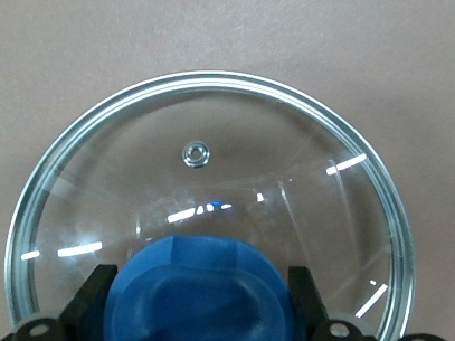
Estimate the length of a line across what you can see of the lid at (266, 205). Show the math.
Real size ≈ 16.8 cm
Opposite edges: (23, 191), (403, 214)
Size in pixels = √((403 - 23)² + (214 - 191)²) = 381 px
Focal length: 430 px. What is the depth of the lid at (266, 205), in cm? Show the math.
Depth = focal length · real size / size in pixels = 430 · 16.8 / 381 = 19.0 cm
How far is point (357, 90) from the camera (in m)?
0.211
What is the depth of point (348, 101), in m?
0.212
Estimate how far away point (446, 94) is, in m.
0.211
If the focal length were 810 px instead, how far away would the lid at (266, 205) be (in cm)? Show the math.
Depth = focal length · real size / size in pixels = 810 · 16.8 / 381 = 35.7 cm
